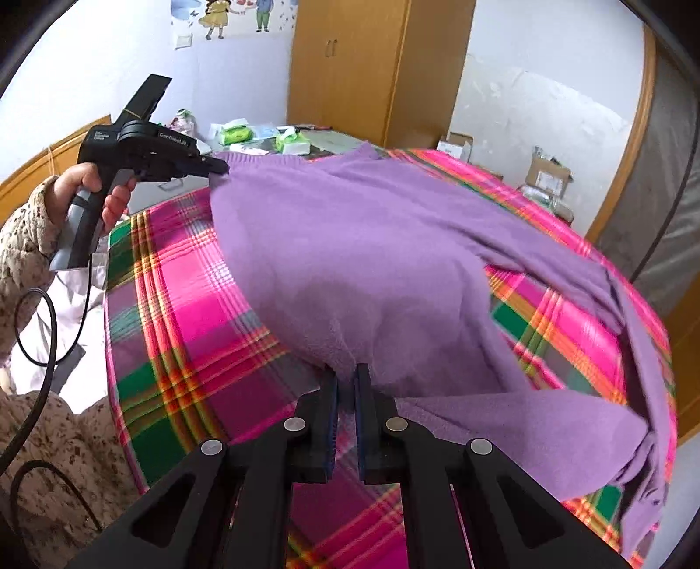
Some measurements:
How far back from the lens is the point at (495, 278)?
The point at (495, 278) sits about 260mm away.

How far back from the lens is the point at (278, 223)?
The point at (278, 223) sits about 237mm away.

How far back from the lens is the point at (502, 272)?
The point at (502, 272) sits about 270mm away.

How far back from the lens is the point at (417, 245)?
The point at (417, 245) sits about 241mm away.

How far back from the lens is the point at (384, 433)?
The point at (384, 433) sits about 74mm away.

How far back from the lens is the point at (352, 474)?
The point at (352, 474) sits about 125mm away.

